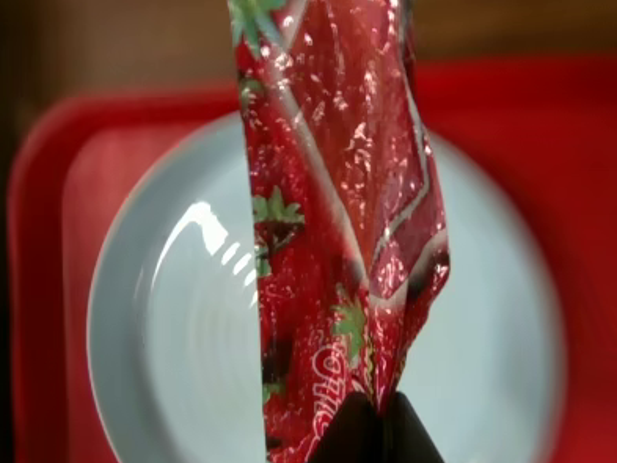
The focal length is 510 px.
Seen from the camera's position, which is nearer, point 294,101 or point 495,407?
point 294,101

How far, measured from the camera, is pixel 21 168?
0.246 m

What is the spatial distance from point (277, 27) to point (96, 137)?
0.178m

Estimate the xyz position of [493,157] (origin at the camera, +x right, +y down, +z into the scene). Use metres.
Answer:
(0.070, -0.028, 0.185)

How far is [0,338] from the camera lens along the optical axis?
0.268 metres

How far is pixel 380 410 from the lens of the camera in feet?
0.270

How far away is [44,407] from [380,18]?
0.244 metres

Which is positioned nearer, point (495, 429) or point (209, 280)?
point (495, 429)

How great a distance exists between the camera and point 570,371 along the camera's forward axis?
0.178m

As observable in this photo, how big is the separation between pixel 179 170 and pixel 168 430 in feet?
0.369

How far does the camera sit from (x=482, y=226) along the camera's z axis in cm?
17.0

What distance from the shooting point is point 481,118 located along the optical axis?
0.612 ft

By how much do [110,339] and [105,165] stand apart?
7.9 cm

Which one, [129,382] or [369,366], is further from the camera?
[129,382]

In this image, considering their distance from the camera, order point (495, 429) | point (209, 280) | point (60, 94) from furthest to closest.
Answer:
point (60, 94), point (209, 280), point (495, 429)

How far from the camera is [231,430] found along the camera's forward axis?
0.727 feet

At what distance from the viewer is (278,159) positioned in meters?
0.095

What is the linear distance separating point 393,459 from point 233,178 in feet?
0.527

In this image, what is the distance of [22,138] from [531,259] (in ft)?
0.794

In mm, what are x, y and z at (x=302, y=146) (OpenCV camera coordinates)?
(-1, -15, 93)

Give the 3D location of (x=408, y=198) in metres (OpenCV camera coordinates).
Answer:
(0.018, -0.006, 0.087)

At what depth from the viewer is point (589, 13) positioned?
0.571 ft

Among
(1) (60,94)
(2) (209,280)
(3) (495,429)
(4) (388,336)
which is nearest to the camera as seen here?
(4) (388,336)
